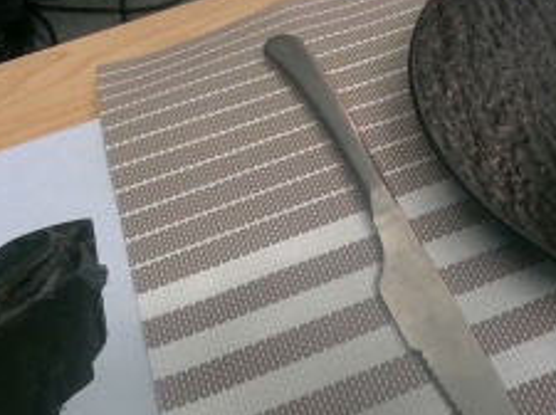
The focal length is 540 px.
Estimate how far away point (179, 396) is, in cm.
17.2
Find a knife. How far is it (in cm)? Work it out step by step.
Pixel: (413, 290)
Edge pixels: (385, 299), (436, 269)
Apparent size = √((436 - 385)² + (299 - 269)²) = 59 px
Real size ≈ 2.1 cm
Depth = focal length · real size / apparent size = 540 · 2.1 / 59 = 19.2 cm
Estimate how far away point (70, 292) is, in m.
0.078
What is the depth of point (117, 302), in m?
0.193
